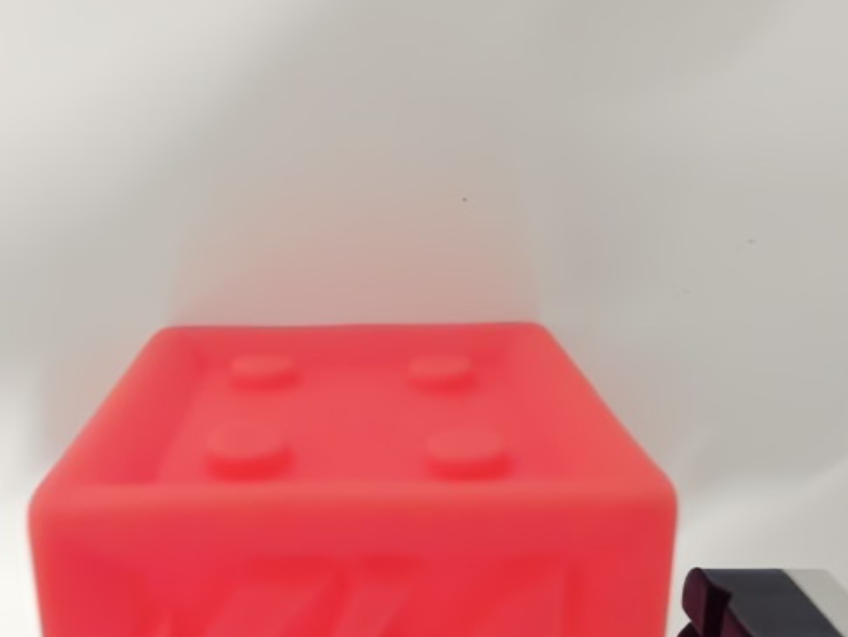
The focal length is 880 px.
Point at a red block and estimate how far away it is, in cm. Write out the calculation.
Position in the image: (328, 547)
Opposite edges: (34, 547), (670, 547)
Size in the image = 670 - 34 = 636 px
True size ~ 5.4 cm
Distance from the camera = focal length * true size / size in the image = 880 * 5.4 / 636 = 7.5 cm
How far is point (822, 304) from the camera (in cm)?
11.9
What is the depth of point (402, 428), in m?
0.089
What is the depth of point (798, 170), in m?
0.114
